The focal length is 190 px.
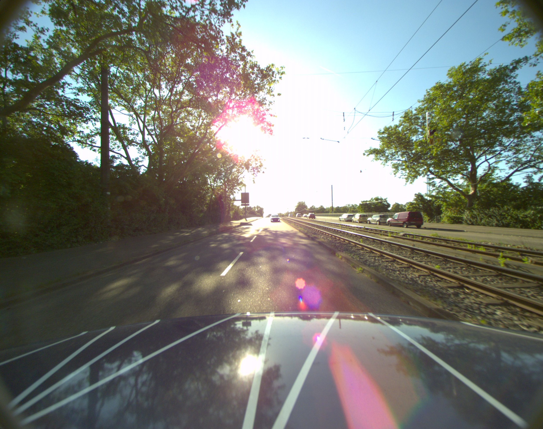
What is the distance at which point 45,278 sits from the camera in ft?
16.8

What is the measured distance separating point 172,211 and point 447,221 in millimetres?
30593

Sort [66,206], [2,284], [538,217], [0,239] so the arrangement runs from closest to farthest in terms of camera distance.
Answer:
[2,284] < [0,239] < [66,206] < [538,217]

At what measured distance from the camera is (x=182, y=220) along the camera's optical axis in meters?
18.8

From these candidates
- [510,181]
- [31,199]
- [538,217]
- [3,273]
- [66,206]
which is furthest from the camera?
[510,181]

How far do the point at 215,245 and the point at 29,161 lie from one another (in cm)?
785

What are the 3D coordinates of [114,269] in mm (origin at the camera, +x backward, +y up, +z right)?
(-5932, -1650, -4924)

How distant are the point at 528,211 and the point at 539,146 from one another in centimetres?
782

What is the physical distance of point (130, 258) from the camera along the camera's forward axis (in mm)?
7419

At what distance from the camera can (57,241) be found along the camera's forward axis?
804 centimetres

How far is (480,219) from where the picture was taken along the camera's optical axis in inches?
741

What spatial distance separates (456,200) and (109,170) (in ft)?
110

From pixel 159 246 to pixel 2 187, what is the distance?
5.54 metres

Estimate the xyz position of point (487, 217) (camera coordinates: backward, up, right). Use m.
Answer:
(-18.08, -0.06, 20.41)

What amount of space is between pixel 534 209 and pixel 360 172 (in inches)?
624

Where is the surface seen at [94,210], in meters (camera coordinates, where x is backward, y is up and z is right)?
(-9.64, 0.29, -9.00)

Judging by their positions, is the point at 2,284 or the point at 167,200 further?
the point at 167,200

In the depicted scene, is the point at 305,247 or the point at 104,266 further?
the point at 305,247

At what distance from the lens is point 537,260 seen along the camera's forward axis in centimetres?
591

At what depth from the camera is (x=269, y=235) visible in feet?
48.7

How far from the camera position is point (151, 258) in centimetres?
761

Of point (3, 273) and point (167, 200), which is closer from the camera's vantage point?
point (3, 273)

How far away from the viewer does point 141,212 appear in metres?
13.4
